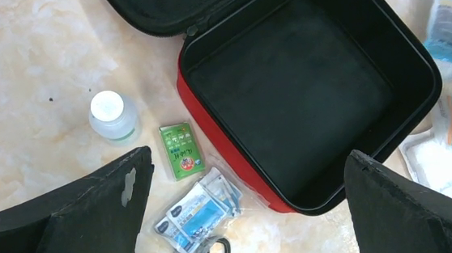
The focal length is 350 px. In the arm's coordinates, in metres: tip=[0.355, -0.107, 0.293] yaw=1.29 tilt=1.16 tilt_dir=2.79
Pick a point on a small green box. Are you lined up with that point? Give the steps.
Small green box: at (187, 162)
Where the gripper would land, going straight down: (204, 195)
Error right in the picture: about -0.020 m
Error up in the picture: about 0.035 m
Picture right, in the arm's axes = (cos(yaw), sin(yaw)) = (cos(1.29), sin(1.29)) = (0.277, 0.961)
Picture up, in the arm's axes = (-sin(yaw), cos(yaw)) = (-0.961, 0.277)
Move = error right * picture right + error up * picture up = -0.020 * (0.277, 0.961) + 0.035 * (-0.961, 0.277) = (-0.039, -0.010) m
New position = tip + move = (0.355, -0.107) + (-0.039, -0.010) = (0.316, -0.117) m
Length of the move = sqrt((-0.039)^2 + (-0.010)^2) = 0.040 m
Lined up (within 0.02 m)? 0.040 >= 0.02, so no
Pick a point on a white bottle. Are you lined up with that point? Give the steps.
White bottle: at (113, 117)
Where the gripper would land, going straight down: (204, 195)
Error right in the picture: about -0.088 m
Error up in the picture: about 0.061 m
Picture right, in the arm's axes = (cos(yaw), sin(yaw)) = (cos(1.29), sin(1.29)) = (0.277, 0.961)
Picture up, in the arm's axes = (-sin(yaw), cos(yaw)) = (-0.961, 0.277)
Move = error right * picture right + error up * picture up = -0.088 * (0.277, 0.961) + 0.061 * (-0.961, 0.277) = (-0.083, -0.068) m
New position = tip + move = (0.355, -0.107) + (-0.083, -0.068) = (0.272, -0.175) m
Length of the move = sqrt((-0.083)^2 + (-0.068)^2) = 0.107 m
Lined up (within 0.02 m)? 0.107 >= 0.02, so no
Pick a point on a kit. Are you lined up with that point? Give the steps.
Kit: at (309, 82)
Where the gripper would land, going straight down: (204, 195)
Error right in the picture: about 0.131 m
Error up in the picture: about 0.147 m
Picture right, in the arm's axes = (cos(yaw), sin(yaw)) = (cos(1.29), sin(1.29)) = (0.277, 0.961)
Picture up, in the arm's axes = (-sin(yaw), cos(yaw)) = (-0.961, 0.277)
Move = error right * picture right + error up * picture up = 0.131 * (0.277, 0.961) + 0.147 * (-0.961, 0.277) = (-0.105, 0.167) m
New position = tip + move = (0.355, -0.107) + (-0.105, 0.167) = (0.250, 0.060) m
Length of the move = sqrt((-0.105)^2 + 0.167^2) = 0.197 m
Lined up (within 0.02 m)? 0.197 >= 0.02, so no
